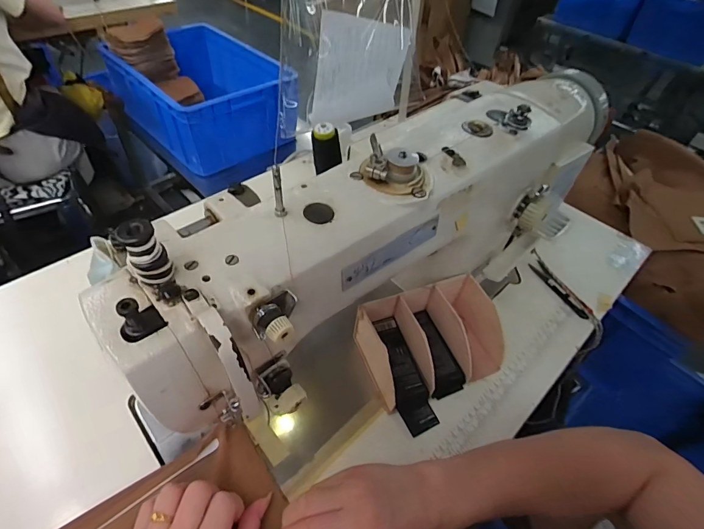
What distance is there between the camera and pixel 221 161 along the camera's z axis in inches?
42.66

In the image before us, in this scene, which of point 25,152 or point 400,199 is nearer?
point 400,199

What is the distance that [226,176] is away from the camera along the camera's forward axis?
3.684ft

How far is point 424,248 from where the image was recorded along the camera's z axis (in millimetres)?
324

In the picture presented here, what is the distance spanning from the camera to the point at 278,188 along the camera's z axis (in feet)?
0.805

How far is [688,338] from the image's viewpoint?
0.580 meters

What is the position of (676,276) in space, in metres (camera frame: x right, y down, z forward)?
(0.514, 0.020, 0.600)

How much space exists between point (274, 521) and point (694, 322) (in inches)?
25.14

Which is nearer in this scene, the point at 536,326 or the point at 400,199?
the point at 400,199

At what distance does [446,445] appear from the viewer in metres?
0.384

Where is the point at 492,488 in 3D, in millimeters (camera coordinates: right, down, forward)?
(121, 193, 327)

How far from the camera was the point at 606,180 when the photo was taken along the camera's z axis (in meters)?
0.847

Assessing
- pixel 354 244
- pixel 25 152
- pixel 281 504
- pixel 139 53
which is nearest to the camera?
pixel 354 244

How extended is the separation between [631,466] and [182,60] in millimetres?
1657

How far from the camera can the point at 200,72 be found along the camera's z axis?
4.616ft

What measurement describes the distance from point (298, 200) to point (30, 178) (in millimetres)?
1159

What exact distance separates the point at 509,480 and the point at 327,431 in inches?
8.58

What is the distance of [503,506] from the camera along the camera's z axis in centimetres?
31.6

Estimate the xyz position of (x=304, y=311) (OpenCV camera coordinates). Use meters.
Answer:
(-0.032, 0.032, 0.256)

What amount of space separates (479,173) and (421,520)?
289 millimetres

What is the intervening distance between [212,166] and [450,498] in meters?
1.022

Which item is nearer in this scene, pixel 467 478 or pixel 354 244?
pixel 354 244

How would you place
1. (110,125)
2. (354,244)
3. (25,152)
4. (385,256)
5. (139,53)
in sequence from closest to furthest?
1. (354,244)
2. (385,256)
3. (25,152)
4. (139,53)
5. (110,125)
